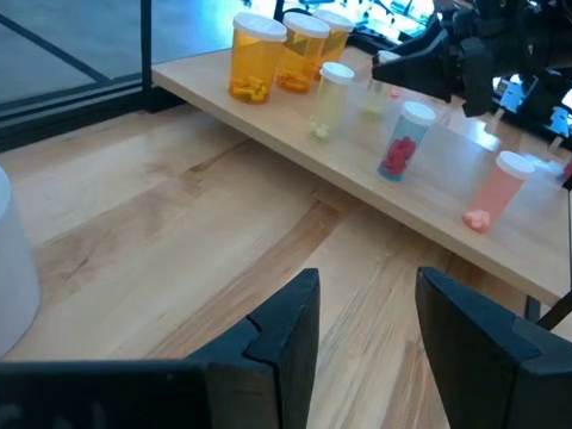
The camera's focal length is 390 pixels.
Pulling a blind down over this picture from the top, which disappears first: the white cap at pixel (x=253, y=24) or the pink bottle at pixel (x=513, y=171)?
A: the pink bottle
B: the white cap
B
To slide the pink bottle at pixel (x=513, y=171) to the horizontal centre of the photo, which way should it move, right or left?
A: right
B: left
B
If the image were flipped horizontally, which would be further left, the white cap at pixel (x=253, y=24) or the pink bottle at pixel (x=513, y=171)?
A: the white cap
B: the pink bottle
B
Reading the picture upward from its lower edge, which comes last, the yellowish bottle at pixel (x=337, y=75) or the pink bottle at pixel (x=513, y=171)?
A: the pink bottle
B: the yellowish bottle
B
